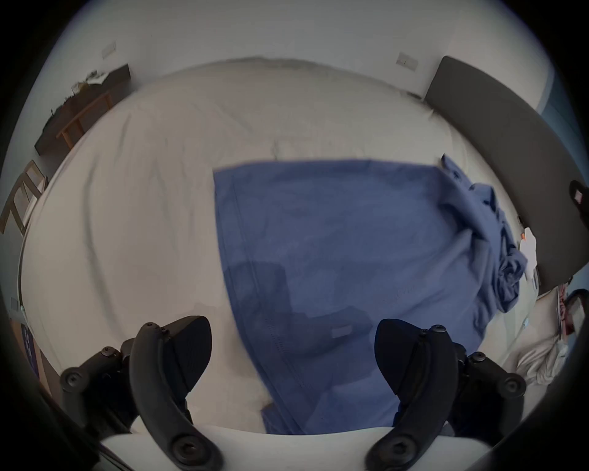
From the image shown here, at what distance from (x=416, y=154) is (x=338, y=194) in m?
0.269

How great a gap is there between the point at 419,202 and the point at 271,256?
8.97 inches

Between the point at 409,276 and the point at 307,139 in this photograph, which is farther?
the point at 307,139

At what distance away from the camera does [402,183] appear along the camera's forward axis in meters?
0.230

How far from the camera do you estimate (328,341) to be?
0.130m

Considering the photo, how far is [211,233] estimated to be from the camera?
0.160 m

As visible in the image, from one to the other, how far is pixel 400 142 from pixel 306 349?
1.379 feet

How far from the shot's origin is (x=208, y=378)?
0.340 feet

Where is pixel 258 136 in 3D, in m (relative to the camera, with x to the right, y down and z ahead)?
(-0.057, -0.155, 0.240)

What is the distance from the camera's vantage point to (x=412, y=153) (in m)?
0.293

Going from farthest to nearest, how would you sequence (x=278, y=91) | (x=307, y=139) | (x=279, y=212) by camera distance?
(x=278, y=91)
(x=307, y=139)
(x=279, y=212)

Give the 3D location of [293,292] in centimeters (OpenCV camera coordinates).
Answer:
(-0.1, 4.8, 14.5)

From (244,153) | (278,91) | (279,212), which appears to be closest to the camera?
(279,212)

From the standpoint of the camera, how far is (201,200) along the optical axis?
0.576ft

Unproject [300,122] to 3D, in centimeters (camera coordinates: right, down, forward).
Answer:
(1.0, -20.6, 27.5)

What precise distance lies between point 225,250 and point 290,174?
0.118 m

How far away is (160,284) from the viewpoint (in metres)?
0.131

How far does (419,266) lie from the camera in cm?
16.5

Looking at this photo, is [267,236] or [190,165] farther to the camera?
[190,165]

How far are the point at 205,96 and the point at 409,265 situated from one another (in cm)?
56.5

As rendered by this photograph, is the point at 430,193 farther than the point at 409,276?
Yes

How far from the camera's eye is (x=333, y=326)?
0.135 meters

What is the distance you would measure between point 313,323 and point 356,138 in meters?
0.301
